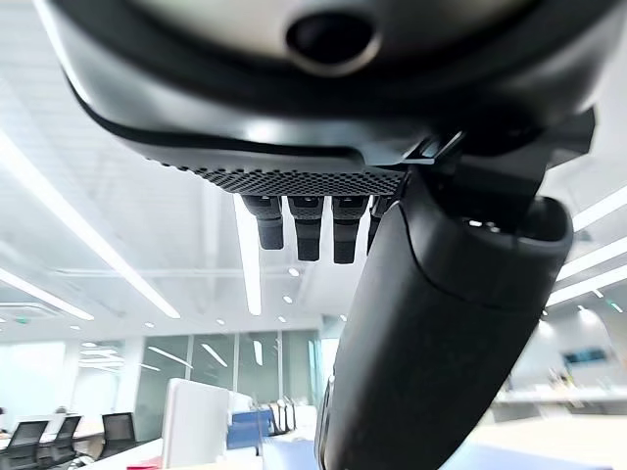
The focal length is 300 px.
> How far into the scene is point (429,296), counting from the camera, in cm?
6.3cm.
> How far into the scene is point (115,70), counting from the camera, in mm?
47mm.
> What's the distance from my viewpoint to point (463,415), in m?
0.065m.
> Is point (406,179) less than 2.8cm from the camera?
No.
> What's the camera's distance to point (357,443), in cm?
7.6cm.
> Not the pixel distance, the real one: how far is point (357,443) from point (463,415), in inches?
1.1in.
